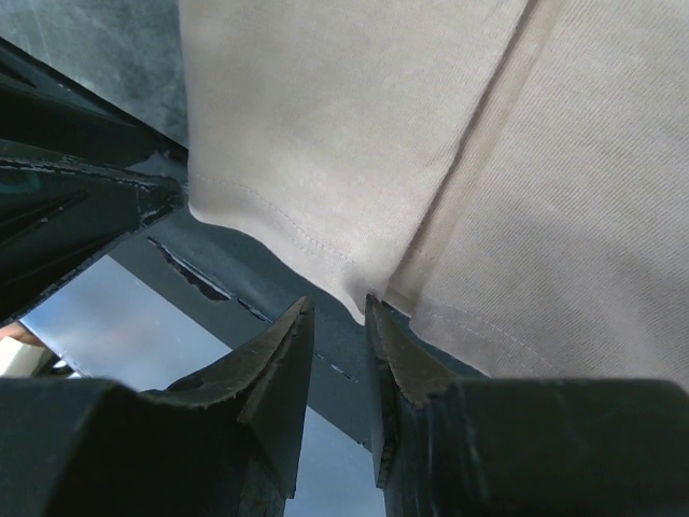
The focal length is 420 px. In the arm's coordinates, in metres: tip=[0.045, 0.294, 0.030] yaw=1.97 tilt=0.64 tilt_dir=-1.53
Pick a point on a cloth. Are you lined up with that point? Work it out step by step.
Cloth: at (472, 162)
Where the gripper would land if it went straight down: (355, 291)
Gap right in the picture ~ 0.031 m
Gap up in the picture ~ 0.056 m
Picture right, in the arm's axes = (cos(yaw), sin(yaw)) = (cos(1.97), sin(1.97)) = (-0.389, 0.921)
Picture up, in the arm's axes = (-sin(yaw), cos(yaw)) = (-0.921, -0.389)
Move = gap right * picture right + gap up * picture up = 0.031 * (-0.389, 0.921) + 0.056 * (-0.921, -0.389) = (-0.064, 0.007) m
Target = tip + move = (0.045, 0.294) + (-0.064, 0.007) = (-0.019, 0.301) m
Distance to move = sqrt((-0.064)**2 + 0.007**2) = 0.064 m
Lined up (within 0.02 m)? 0.064 >= 0.02, so no
